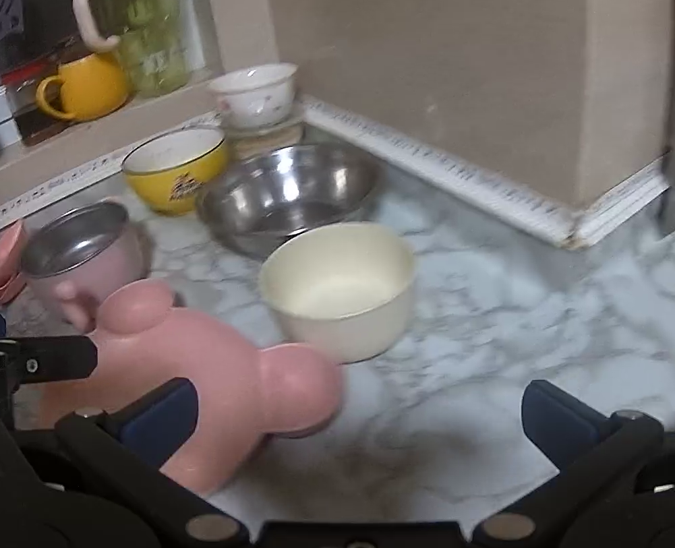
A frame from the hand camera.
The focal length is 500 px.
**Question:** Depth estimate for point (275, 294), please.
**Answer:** Around 37.7 cm

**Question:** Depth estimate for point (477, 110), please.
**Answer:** Around 39.2 cm

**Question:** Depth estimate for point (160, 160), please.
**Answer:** Around 61.3 cm

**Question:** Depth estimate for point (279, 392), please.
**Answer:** Around 33.4 cm

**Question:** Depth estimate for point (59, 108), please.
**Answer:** Around 56.6 cm

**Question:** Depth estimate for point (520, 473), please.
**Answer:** Around 27.3 cm

